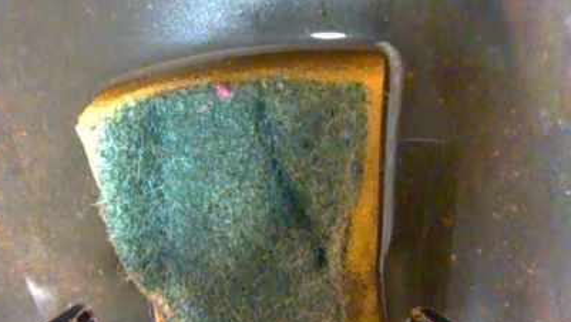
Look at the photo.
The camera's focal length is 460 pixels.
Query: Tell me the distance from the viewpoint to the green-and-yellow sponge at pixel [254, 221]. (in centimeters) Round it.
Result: 8 cm
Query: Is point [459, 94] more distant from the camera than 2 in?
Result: yes
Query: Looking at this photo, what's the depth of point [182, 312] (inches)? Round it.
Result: 3 in
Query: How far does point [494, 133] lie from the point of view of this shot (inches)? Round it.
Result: 4 in
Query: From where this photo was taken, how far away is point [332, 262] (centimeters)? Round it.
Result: 8 cm
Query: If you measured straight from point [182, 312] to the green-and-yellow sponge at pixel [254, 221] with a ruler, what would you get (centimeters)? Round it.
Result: 2 cm
